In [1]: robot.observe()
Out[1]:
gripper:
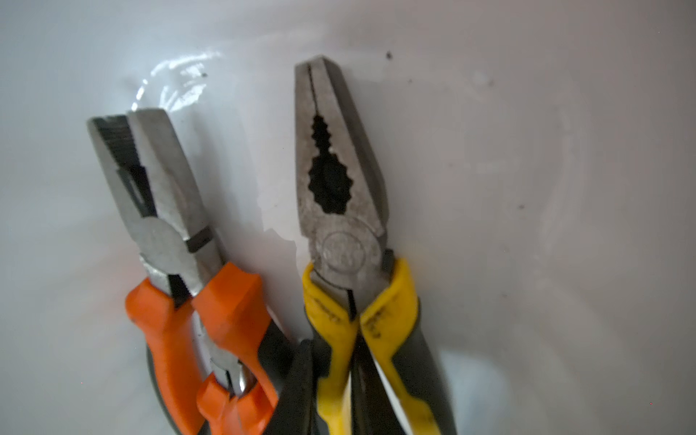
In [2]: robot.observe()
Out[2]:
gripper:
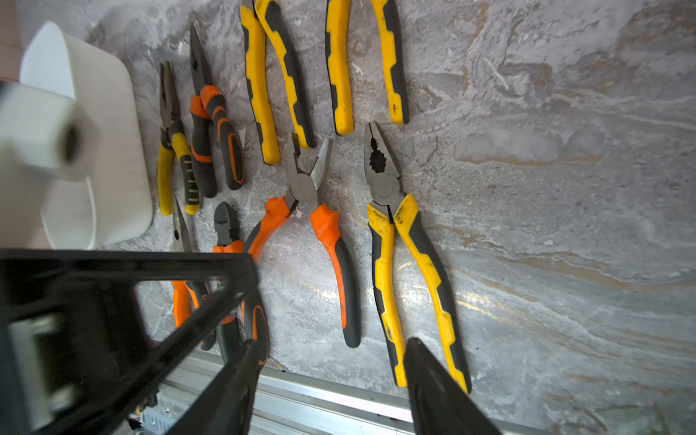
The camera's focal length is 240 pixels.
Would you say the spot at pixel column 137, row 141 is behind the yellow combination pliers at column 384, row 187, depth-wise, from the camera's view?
yes
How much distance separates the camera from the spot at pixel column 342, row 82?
17.3 cm from the camera.
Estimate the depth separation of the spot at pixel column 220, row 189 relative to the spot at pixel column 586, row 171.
Around 13.0 cm, I think.
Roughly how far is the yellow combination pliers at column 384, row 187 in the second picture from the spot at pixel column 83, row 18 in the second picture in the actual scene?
The distance is about 51.3 cm.
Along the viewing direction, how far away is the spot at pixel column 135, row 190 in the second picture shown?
30.5 cm or so.
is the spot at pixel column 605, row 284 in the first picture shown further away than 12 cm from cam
no
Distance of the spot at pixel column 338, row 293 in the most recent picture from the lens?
20.9 cm.
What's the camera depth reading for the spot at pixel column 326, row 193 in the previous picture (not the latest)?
It's about 6.6 cm away.
